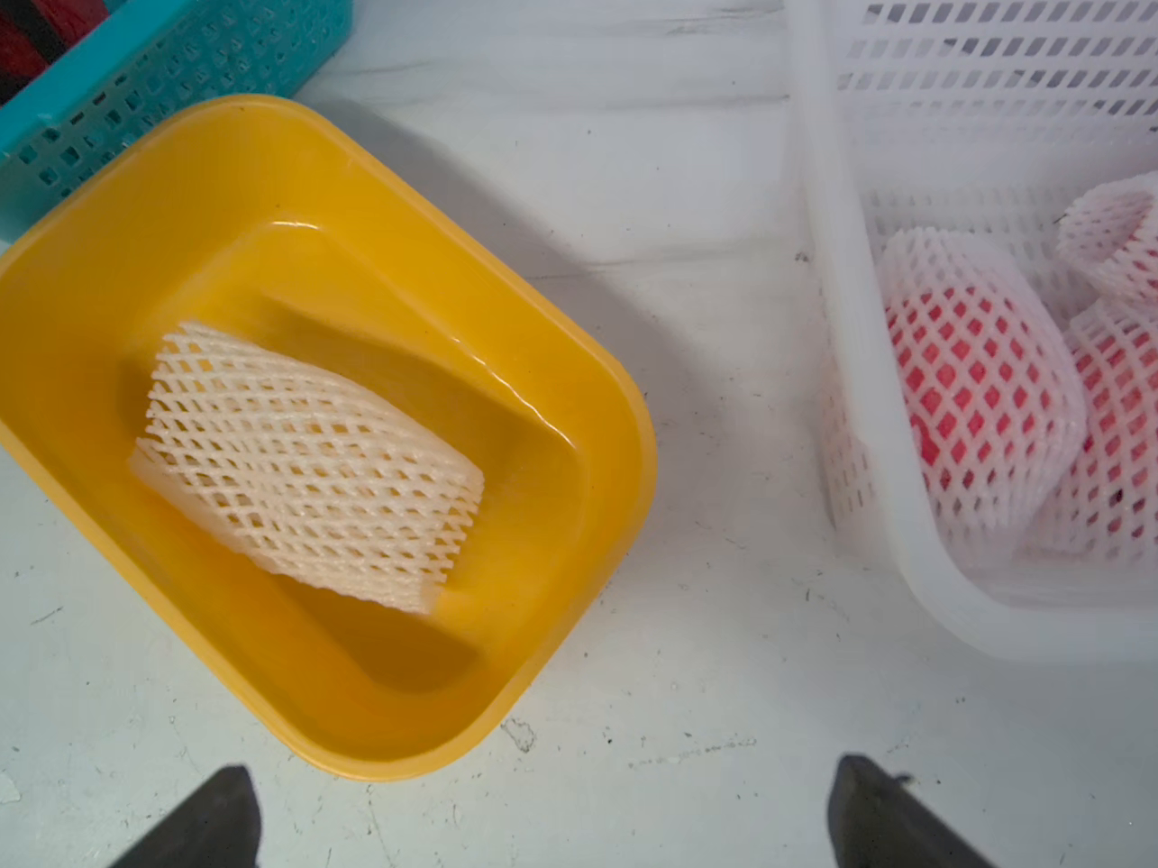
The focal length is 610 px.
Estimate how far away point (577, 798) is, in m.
0.246
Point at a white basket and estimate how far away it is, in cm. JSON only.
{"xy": [1019, 61], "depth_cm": 28.1}
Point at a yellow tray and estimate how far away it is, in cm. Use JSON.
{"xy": [244, 226], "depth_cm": 29.4}
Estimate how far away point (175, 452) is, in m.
0.240
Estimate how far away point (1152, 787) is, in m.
0.257
